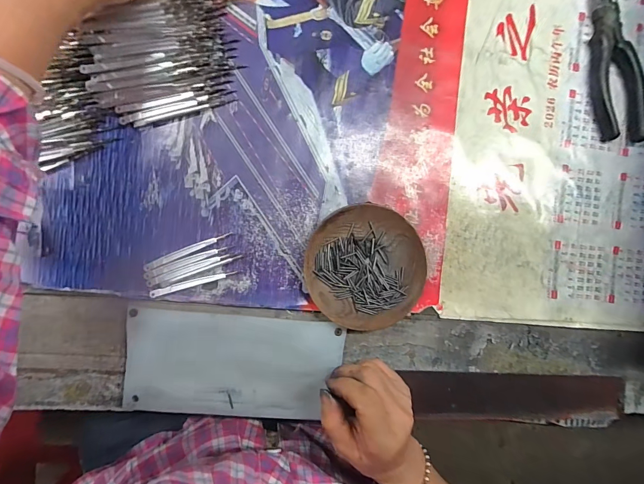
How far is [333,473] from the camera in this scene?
385 mm

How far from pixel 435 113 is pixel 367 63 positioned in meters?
0.085

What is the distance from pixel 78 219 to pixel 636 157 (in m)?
0.576

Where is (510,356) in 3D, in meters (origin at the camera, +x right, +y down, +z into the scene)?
(0.202, 0.123, 0.370)

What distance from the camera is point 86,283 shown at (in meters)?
0.306

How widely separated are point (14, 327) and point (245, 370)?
0.178 metres

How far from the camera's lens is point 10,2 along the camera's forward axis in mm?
202

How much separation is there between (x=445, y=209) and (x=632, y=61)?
0.247m

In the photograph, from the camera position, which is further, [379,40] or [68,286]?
[379,40]

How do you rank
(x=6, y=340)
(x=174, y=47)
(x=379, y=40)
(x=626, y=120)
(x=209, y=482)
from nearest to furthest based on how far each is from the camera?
1. (x=6, y=340)
2. (x=209, y=482)
3. (x=174, y=47)
4. (x=379, y=40)
5. (x=626, y=120)

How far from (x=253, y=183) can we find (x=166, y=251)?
10.4 cm

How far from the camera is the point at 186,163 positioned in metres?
0.318

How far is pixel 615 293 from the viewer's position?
15.19 inches

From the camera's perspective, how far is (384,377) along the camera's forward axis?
1.012ft

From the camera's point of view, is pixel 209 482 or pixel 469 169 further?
pixel 469 169

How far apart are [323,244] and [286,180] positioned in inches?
2.86

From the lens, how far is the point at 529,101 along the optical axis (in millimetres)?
365

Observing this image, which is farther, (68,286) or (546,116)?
(546,116)

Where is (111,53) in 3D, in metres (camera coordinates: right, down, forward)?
(-0.179, -0.160, 0.286)

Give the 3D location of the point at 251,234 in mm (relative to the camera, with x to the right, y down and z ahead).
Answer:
(-69, -8, 327)

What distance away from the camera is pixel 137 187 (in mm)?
312

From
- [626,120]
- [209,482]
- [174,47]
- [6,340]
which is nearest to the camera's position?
[6,340]

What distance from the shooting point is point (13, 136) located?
21.1 cm
